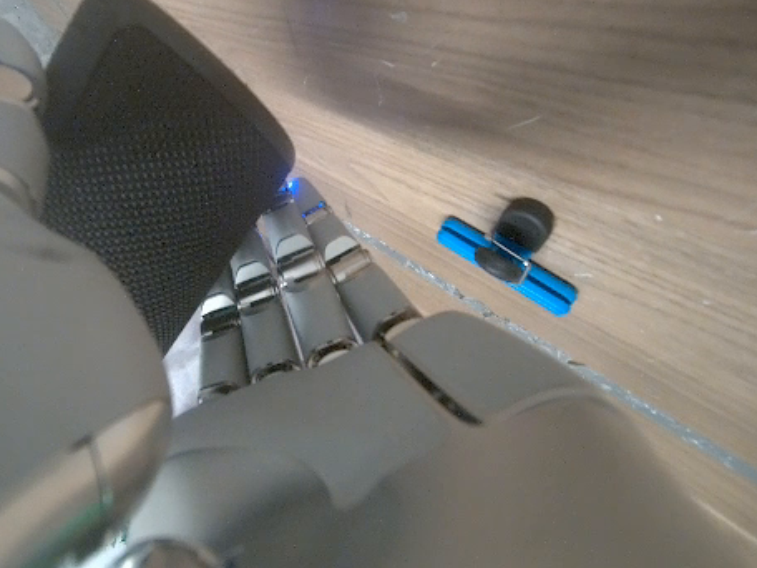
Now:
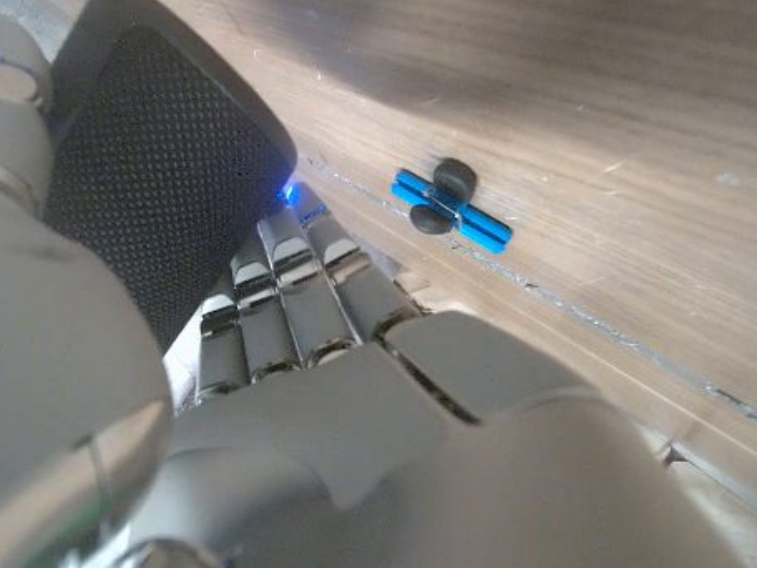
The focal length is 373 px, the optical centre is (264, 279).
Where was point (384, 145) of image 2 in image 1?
[436, 186]
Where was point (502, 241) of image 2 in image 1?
[567, 302]
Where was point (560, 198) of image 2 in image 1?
[672, 243]
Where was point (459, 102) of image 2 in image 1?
[568, 119]
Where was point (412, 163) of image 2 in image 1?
[467, 208]
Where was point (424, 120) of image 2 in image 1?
[506, 148]
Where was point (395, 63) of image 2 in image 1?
[495, 73]
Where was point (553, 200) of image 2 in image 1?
[660, 246]
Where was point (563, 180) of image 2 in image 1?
[687, 218]
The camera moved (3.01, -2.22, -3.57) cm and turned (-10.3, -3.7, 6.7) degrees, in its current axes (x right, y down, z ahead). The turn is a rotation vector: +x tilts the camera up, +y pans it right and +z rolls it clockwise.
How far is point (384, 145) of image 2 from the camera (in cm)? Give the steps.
Match in image 1: (436, 186)
Lens distortion: small, but non-square pixels can throw off triangulation
Depth by eye ≈ 23.4 cm
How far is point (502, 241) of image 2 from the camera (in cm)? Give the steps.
Match in image 1: (567, 302)
Lens distortion: small
With the camera's turn undone = (567, 302) rotated by (10.3, 3.7, -6.7) degrees = (611, 194)
Parallax in x = 611 - 502 = 109 px
Pixels from centre = 611 - 264 = 347 px
Depth = (focal length * move right - pixels from centre * move ahead) / parallax = (373 * 3.01 - 347 * (-3.57)) / 109 = (1122.73 - (-1238.79)) / 109 = 2361.52 / 109 = 21.7 cm
